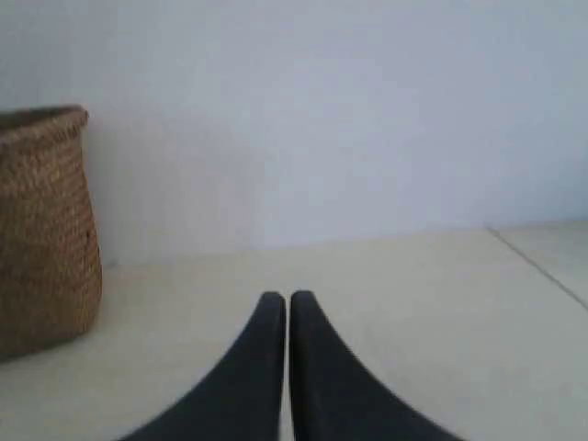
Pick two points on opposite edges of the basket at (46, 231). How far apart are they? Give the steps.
True size ≈ 30.1 cm
Edges: (51, 107), (51, 346)
Size in pixels = 346 - 107 = 239 px
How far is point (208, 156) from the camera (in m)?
0.65
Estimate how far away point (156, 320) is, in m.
0.57
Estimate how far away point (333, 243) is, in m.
0.72
